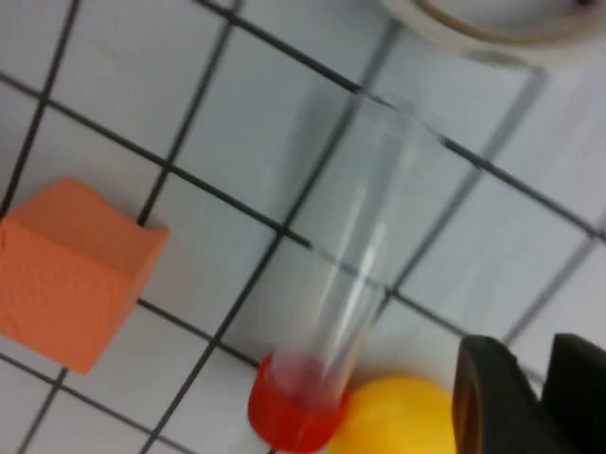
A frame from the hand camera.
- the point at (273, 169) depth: 0.174 meters.
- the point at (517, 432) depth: 0.077 meters.
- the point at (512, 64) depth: 0.157 meters.
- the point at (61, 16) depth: 0.165 meters.
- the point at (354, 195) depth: 0.175 meters.
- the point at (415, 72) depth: 0.160 meters.
